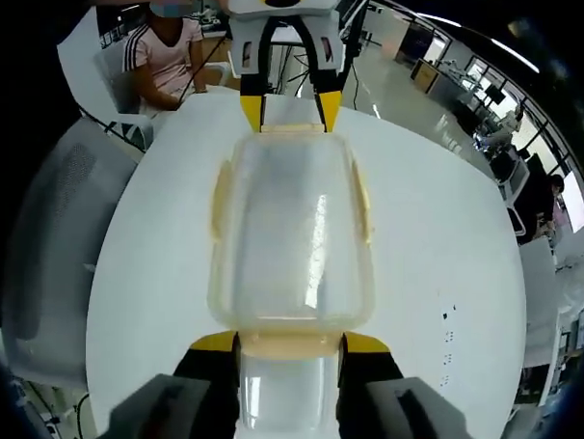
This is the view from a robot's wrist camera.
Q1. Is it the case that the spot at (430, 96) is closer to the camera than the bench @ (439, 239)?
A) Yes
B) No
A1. B

